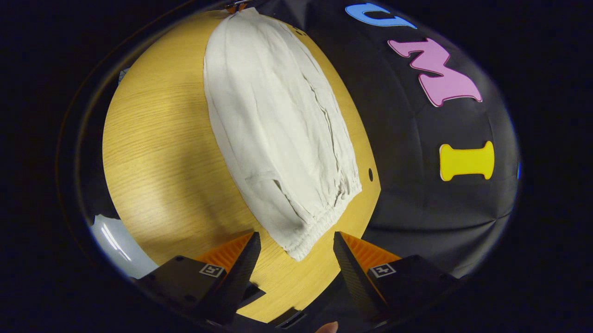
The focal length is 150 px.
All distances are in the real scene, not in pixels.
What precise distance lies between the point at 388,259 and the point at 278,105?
0.256 metres

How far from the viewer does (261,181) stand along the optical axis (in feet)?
0.567

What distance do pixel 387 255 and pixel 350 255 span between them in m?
0.030

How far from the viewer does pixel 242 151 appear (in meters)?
0.166

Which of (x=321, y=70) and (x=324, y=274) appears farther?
(x=321, y=70)

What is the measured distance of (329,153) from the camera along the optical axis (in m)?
0.310

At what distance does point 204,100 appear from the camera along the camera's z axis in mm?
138

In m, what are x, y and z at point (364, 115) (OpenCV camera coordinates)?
(0.362, -0.336, 0.693)

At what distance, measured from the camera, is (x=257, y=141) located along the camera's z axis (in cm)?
17.6

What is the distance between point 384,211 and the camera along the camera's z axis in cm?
74.4

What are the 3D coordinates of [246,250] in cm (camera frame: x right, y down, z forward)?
(-4.3, 7.7, 10.3)

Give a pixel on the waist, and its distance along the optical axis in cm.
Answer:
(319, 222), 24.0 cm

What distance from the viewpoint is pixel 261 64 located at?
7.56 inches

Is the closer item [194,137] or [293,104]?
[194,137]

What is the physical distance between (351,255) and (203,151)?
178 mm

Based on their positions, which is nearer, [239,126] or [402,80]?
[239,126]

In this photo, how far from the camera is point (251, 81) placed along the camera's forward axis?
6.88 inches

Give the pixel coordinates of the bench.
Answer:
[157, 152]

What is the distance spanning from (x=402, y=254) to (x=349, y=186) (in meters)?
0.622
